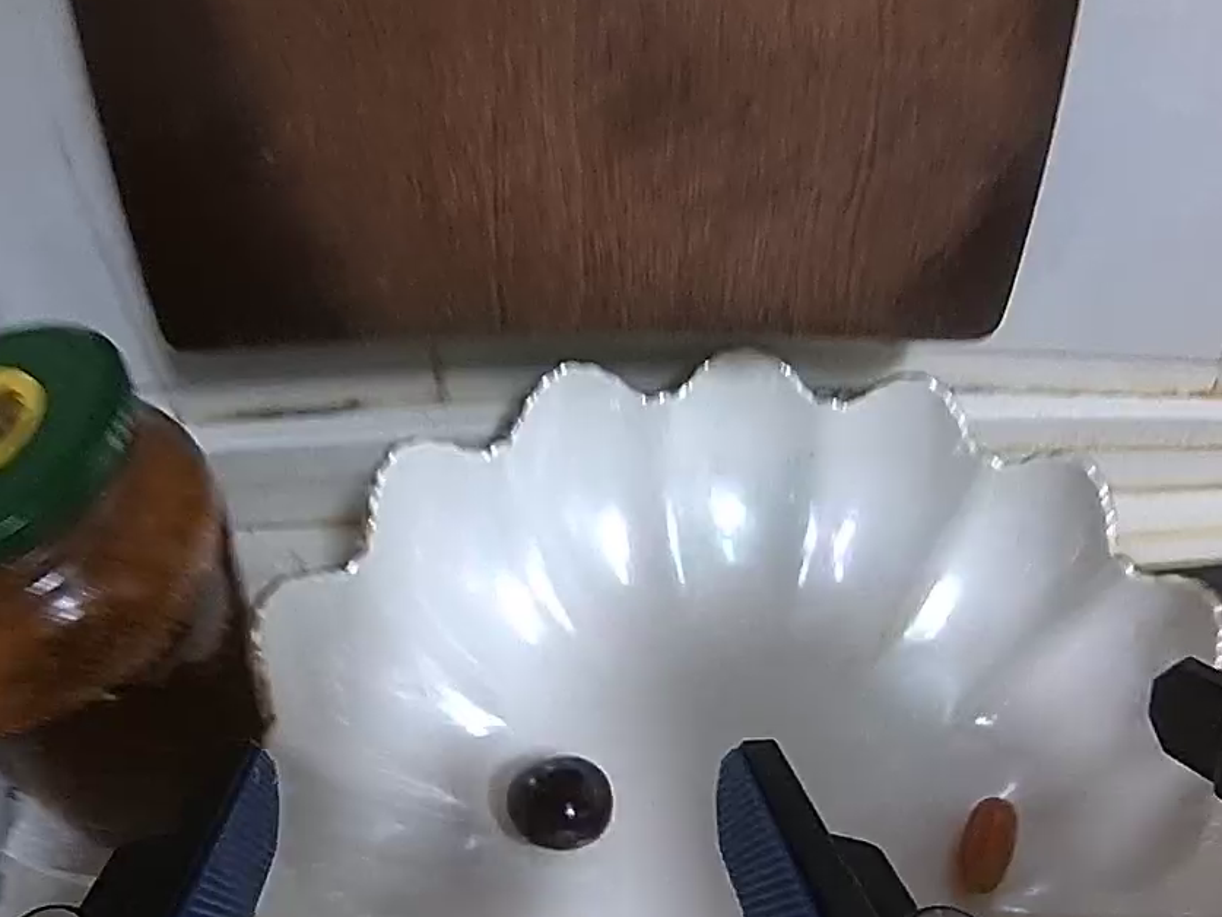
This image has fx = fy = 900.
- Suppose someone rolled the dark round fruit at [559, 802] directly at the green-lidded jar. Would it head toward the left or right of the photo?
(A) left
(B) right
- (A) left
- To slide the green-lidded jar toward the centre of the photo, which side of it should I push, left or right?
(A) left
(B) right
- (A) left
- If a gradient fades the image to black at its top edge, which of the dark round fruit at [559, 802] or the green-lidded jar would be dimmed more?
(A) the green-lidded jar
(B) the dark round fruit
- (A) the green-lidded jar
